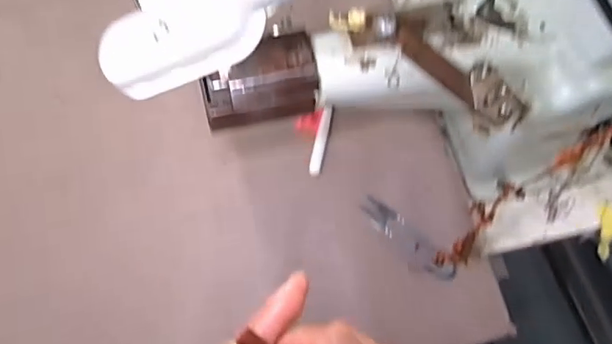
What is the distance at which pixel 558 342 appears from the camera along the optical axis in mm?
1165

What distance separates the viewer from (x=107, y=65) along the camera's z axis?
222 mm

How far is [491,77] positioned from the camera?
38.0 cm

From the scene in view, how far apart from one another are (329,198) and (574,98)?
21.9cm

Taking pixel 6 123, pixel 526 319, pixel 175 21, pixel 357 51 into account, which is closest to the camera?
pixel 175 21

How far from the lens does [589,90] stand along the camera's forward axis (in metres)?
0.394

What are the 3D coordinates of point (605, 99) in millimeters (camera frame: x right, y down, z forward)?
(228, -56, 410)

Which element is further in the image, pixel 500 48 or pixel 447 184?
pixel 447 184

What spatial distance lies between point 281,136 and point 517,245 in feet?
0.853

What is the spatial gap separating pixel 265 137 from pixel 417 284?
0.201 meters

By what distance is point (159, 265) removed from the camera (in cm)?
48.6

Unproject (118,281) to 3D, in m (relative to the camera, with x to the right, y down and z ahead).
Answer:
(-0.171, 0.100, 0.484)

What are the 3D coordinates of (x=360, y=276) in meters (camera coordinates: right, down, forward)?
(0.049, 0.093, 0.481)

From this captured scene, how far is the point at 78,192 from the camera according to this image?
20.19 inches

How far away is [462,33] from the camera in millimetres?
403

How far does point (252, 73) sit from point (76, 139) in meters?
0.259

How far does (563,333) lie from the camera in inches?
45.82

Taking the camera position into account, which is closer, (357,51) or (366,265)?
(357,51)

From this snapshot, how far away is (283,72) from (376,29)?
0.073 m

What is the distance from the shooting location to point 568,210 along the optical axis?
1.784ft

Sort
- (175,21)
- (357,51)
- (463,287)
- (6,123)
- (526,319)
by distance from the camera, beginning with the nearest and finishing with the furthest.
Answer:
(175,21), (357,51), (463,287), (6,123), (526,319)

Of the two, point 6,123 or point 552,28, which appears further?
point 6,123

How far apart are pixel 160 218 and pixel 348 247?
0.584 feet
